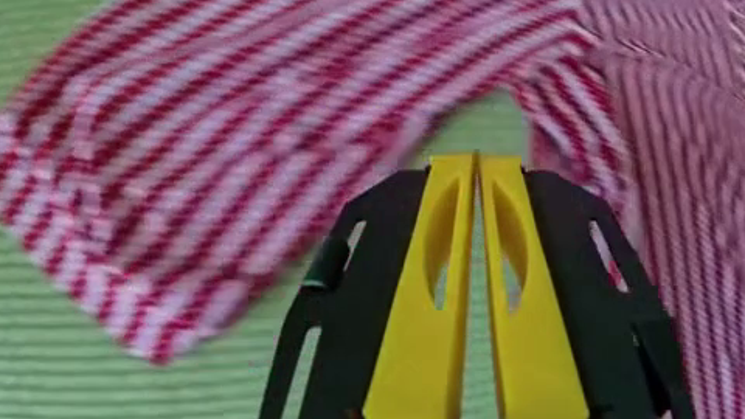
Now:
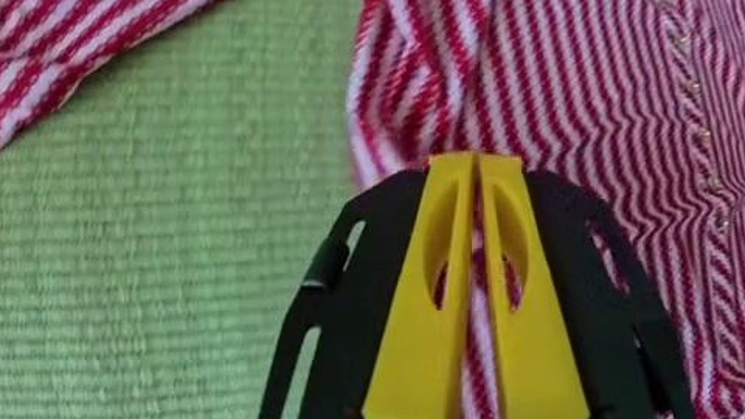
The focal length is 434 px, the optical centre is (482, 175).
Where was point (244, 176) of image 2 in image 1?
hidden
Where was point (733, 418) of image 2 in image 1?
out of view
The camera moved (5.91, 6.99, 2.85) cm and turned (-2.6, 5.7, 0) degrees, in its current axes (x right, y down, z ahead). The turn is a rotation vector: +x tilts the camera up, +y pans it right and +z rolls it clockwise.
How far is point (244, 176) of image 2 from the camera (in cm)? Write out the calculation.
In image 1: hidden, so can't triangulate
Depth ≈ 19.2 cm
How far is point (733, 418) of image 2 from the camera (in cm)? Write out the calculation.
In image 1: out of view, so can't triangulate
Depth ≈ 30.0 cm
